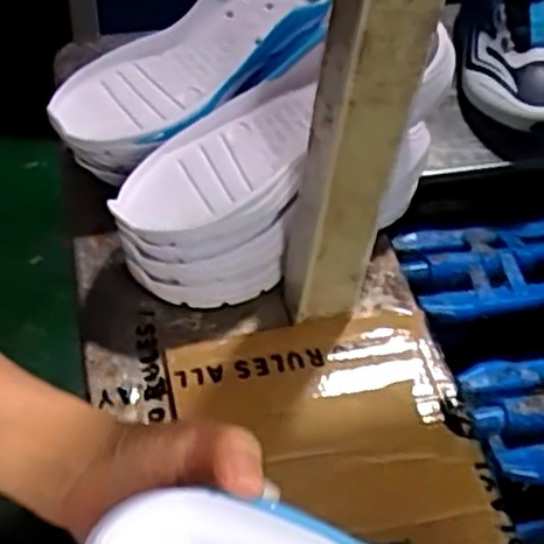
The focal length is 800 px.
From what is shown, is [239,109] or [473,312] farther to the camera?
[473,312]

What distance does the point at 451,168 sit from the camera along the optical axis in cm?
68.7

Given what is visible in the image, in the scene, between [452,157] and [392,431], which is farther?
[452,157]

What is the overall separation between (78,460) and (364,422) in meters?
0.217

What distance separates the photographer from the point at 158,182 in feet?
1.764

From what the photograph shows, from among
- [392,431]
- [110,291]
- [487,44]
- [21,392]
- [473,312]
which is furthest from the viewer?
[487,44]

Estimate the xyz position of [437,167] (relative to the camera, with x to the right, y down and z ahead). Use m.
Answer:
(0.138, -0.088, 0.693)

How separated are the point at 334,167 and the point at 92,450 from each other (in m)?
0.206

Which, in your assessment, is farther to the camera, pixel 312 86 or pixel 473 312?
pixel 473 312

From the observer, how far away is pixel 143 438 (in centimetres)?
34.0

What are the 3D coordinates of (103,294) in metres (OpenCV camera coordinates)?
(-0.121, 0.016, 0.564)

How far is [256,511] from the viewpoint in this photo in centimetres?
28.9

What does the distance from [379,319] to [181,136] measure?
19.0 centimetres

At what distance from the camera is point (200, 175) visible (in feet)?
1.774

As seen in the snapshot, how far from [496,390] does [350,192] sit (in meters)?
0.223

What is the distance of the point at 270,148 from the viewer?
0.541 m

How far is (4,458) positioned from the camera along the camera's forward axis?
0.362 meters

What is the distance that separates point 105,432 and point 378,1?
22.8 centimetres

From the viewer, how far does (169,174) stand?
0.543 metres

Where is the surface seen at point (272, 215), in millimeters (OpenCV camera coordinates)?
(-1, -37, 522)

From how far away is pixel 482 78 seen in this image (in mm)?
719

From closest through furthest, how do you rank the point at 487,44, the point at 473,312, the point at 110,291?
the point at 110,291
the point at 473,312
the point at 487,44

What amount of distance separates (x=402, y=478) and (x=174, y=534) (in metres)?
0.230
